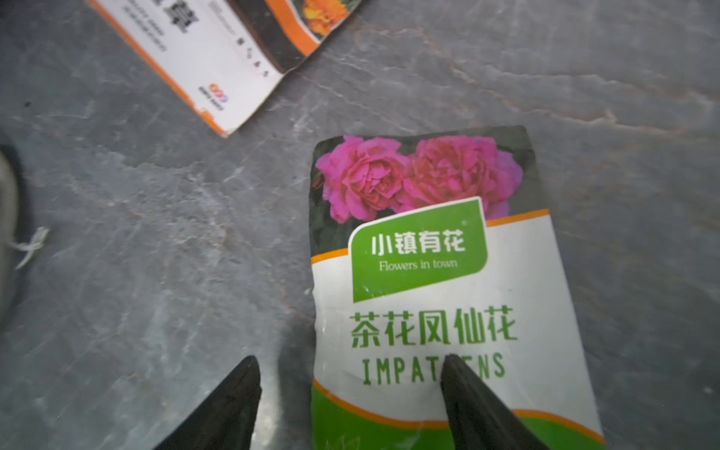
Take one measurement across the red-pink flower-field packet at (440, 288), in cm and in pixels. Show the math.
True span ~ 10.3 cm
Endpoints: (313, 290), (567, 287)
Apparent span = sqrt((567 - 313)**2 + (290 - 287)**2) = 254 px
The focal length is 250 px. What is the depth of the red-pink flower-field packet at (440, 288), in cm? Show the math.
Depth = focal length * true span / apparent span = 250 * 10.3 / 254 = 10.1 cm
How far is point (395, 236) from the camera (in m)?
0.107
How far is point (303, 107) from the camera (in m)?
0.135
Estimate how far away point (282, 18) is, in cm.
12.7
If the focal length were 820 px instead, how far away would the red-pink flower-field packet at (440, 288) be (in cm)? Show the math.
Depth = focal length * true span / apparent span = 820 * 10.3 / 254 = 33.3 cm
